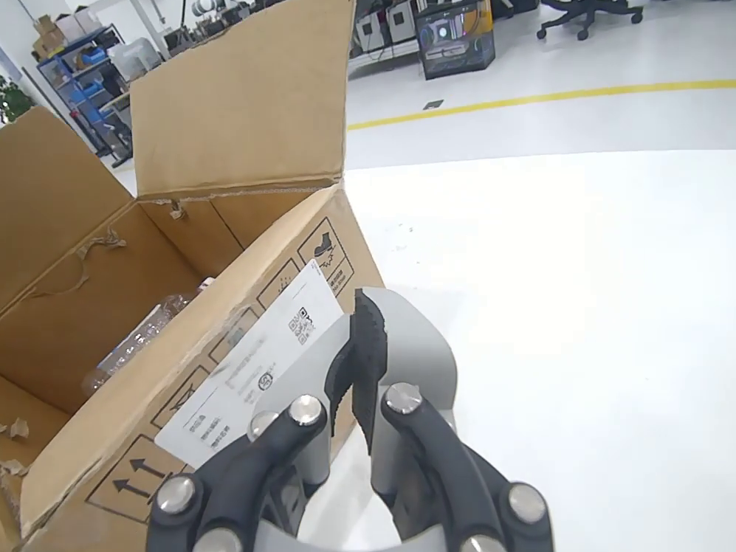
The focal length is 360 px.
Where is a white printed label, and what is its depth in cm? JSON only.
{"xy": [215, 415], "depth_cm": 17.1}
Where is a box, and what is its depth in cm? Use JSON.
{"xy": [35, 261], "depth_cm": 32.7}
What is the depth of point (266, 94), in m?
0.237
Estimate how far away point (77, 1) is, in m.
4.233
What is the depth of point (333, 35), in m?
0.197
